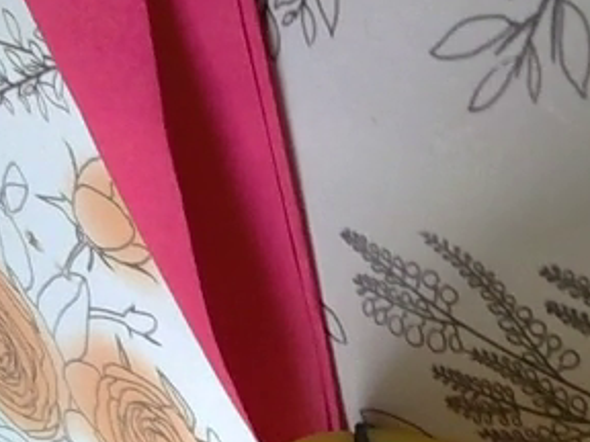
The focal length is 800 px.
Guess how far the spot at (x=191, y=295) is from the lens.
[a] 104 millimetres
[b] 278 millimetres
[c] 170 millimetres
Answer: a
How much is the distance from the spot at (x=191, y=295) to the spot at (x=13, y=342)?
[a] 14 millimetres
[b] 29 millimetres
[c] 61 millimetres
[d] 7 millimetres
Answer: c
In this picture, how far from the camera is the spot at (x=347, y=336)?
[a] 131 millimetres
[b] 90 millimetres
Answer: b
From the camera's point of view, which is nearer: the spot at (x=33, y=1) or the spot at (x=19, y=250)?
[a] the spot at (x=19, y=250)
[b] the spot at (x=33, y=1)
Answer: b
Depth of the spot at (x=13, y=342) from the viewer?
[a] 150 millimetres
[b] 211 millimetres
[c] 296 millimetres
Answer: a
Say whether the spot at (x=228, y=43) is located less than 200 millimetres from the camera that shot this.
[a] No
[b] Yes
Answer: b
